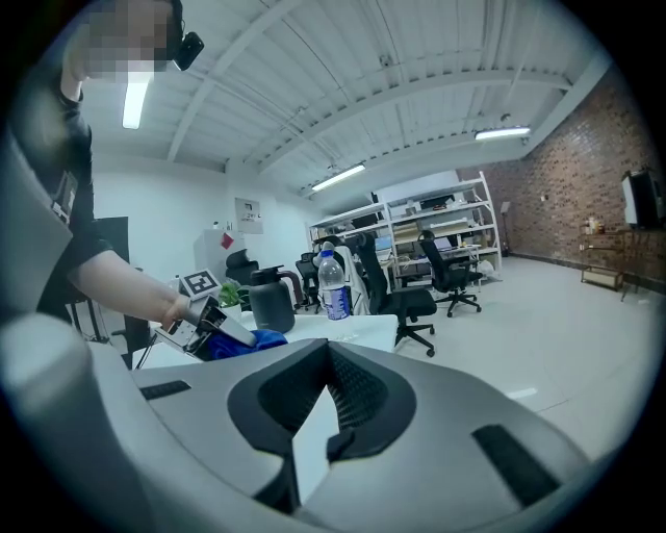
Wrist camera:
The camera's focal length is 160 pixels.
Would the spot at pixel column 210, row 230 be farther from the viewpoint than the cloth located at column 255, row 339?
Yep
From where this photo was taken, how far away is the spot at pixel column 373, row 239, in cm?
About 152.7 centimetres
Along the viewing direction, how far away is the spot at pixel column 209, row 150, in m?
About 1.724 metres
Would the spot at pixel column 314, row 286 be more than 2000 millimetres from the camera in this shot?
Yep
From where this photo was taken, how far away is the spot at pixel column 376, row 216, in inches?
About 231.6 inches
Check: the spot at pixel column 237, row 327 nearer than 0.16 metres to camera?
Nope
